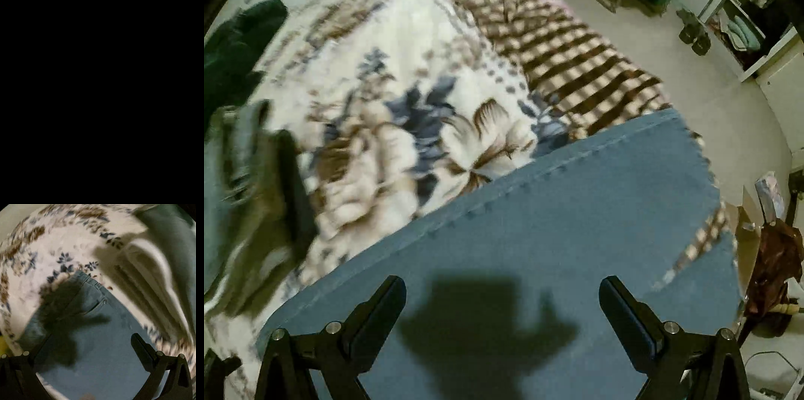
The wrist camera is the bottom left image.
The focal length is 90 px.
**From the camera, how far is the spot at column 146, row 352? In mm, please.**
74 millimeters

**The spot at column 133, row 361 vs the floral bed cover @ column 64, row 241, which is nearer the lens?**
the spot at column 133, row 361

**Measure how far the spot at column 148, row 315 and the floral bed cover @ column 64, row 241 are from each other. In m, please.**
0.263 meters

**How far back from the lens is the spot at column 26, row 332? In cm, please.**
16.2 centimeters

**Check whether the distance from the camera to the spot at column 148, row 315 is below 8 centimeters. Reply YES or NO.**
NO

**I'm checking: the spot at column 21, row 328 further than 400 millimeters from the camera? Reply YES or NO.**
NO

